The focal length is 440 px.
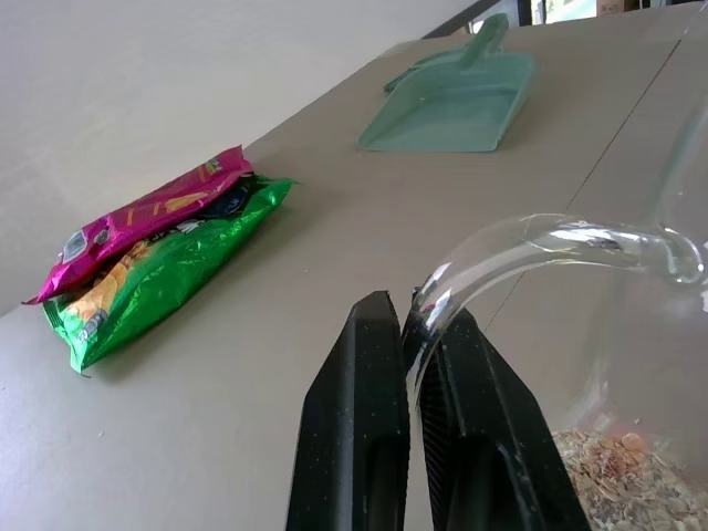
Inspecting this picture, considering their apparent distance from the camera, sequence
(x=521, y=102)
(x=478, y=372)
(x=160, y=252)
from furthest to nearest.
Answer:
(x=521, y=102) > (x=160, y=252) > (x=478, y=372)

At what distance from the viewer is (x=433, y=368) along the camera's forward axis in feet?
0.236

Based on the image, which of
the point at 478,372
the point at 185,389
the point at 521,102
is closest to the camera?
the point at 478,372

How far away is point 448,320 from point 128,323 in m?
0.282

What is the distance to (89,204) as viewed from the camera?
1.843 feet

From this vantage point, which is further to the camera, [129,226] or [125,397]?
[129,226]

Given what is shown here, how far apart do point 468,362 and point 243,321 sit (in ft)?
0.798

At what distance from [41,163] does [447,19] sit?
2.764 feet

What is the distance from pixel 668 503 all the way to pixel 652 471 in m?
0.010

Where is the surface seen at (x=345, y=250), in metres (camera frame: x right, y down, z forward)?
(-0.007, -0.012, 0.314)

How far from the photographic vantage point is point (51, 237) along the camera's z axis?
0.540 m

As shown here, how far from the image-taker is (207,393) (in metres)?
0.255

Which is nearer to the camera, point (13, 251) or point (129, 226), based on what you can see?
point (129, 226)

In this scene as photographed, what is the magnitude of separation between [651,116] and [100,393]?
431 mm

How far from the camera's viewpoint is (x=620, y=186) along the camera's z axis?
0.267m

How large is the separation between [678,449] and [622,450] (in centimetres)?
1.7

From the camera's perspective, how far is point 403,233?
304 millimetres

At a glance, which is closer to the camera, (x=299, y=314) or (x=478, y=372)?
(x=478, y=372)

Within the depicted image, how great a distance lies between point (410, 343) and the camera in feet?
0.256

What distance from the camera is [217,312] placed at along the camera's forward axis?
31.0cm

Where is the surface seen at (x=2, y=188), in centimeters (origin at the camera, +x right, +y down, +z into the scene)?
(-41.0, -9.2, 50.2)

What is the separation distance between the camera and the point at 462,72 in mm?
436

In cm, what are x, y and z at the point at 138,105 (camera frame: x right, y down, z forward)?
(-29.0, -21.7, 58.0)
